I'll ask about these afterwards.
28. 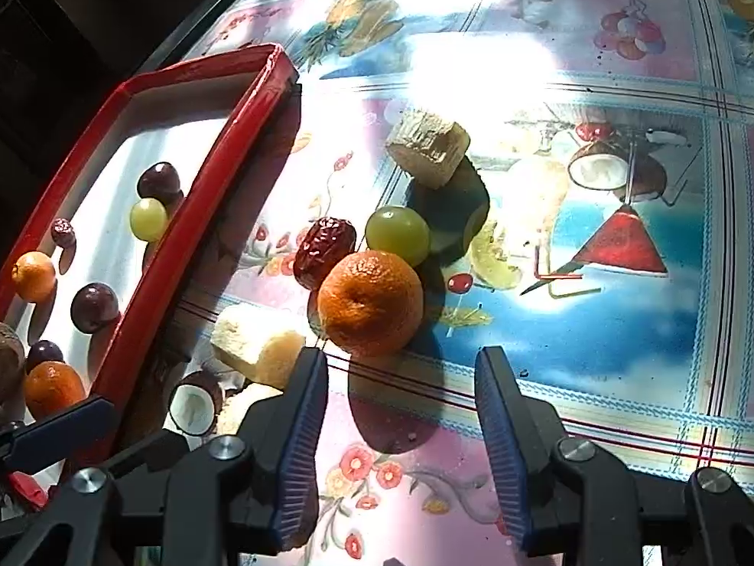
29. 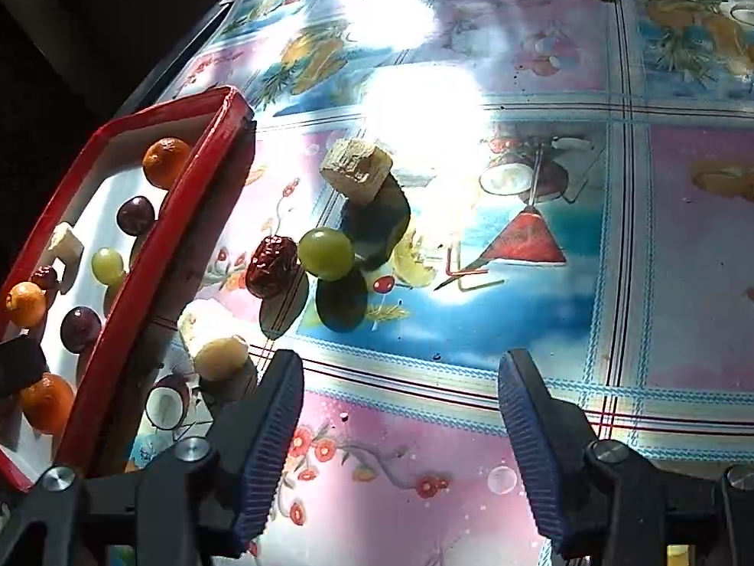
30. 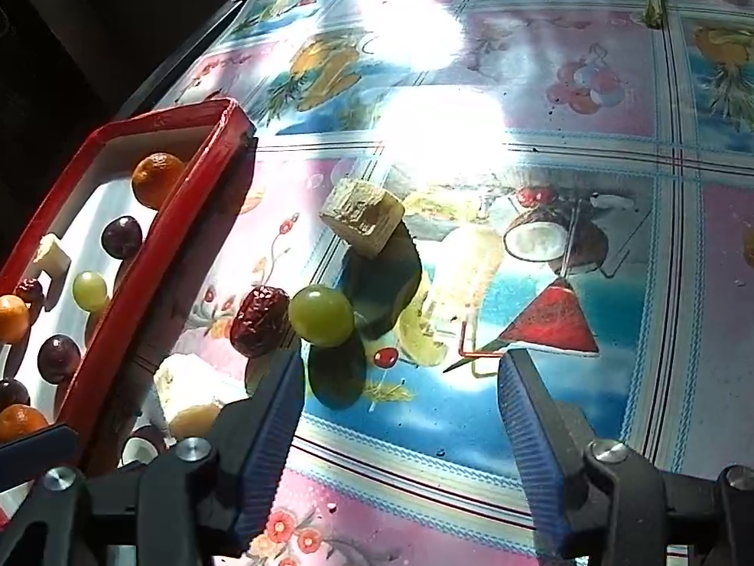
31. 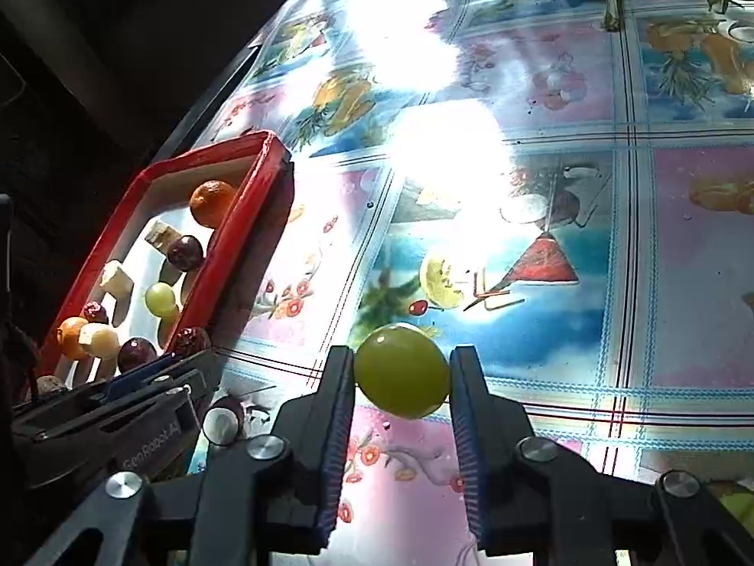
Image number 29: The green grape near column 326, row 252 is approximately 0.023 m in width.
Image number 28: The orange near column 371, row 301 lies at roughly 0.146 m from the camera.
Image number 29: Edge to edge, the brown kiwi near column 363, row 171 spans 0.030 m.
